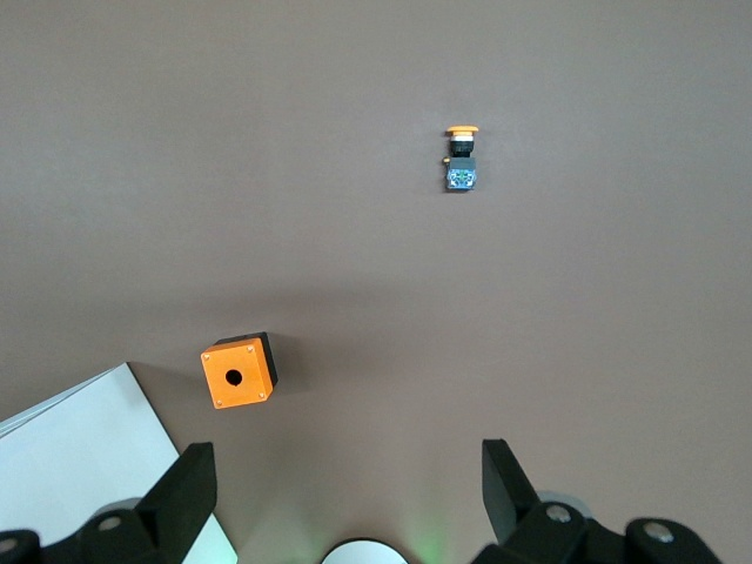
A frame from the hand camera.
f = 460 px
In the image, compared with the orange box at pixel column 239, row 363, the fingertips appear lower.
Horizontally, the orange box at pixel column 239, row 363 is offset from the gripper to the left.
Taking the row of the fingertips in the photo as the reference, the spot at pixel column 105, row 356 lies above it.
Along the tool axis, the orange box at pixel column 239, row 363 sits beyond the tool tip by 409 mm.
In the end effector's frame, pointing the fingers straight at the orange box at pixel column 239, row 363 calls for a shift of 163 mm left and 90 mm down.
